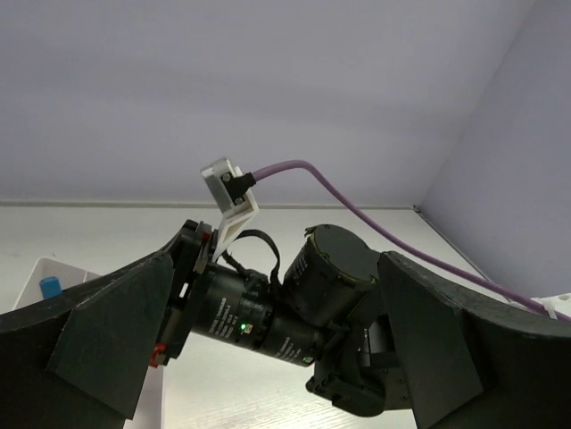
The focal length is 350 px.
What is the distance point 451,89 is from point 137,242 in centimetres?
82.5

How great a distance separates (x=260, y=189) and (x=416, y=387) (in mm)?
761

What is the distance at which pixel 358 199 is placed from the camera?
3.289 ft

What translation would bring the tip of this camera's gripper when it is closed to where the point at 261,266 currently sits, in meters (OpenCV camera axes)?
(-0.045, 0.074, 0.522)

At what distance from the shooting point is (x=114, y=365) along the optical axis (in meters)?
0.103

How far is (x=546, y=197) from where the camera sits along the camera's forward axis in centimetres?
79.1

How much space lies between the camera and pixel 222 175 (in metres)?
0.248

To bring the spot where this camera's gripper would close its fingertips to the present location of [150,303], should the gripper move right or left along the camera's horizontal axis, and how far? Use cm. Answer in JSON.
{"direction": "left", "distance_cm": 4.5}

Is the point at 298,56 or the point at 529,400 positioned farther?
the point at 298,56

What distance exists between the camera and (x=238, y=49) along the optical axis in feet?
2.117

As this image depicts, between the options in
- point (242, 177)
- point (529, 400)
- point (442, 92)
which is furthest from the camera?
point (442, 92)

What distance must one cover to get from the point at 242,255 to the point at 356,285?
469 mm

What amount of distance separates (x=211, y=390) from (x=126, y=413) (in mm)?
382

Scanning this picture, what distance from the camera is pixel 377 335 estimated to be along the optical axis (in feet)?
0.948

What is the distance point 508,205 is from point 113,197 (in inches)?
36.66

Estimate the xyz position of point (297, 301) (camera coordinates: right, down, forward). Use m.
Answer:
(0.007, 0.059, 0.253)

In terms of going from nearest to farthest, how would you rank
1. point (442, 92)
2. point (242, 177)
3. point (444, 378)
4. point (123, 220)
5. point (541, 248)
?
1. point (444, 378)
2. point (242, 177)
3. point (123, 220)
4. point (541, 248)
5. point (442, 92)

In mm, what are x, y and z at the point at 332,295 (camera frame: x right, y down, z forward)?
(30, 52, 240)

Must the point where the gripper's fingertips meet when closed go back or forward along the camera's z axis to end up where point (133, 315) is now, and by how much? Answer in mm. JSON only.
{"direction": "back", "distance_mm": 34}

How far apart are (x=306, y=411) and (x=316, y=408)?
0.015 metres

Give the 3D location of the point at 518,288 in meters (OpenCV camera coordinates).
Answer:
(0.566, 0.168, 0.848)

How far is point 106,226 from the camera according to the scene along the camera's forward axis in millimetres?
644

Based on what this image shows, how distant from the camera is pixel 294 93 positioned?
29.03 inches

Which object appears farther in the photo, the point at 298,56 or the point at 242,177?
the point at 298,56

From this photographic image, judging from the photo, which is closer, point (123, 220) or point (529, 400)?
point (529, 400)

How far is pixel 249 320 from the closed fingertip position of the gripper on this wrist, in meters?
0.128

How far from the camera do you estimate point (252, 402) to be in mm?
455
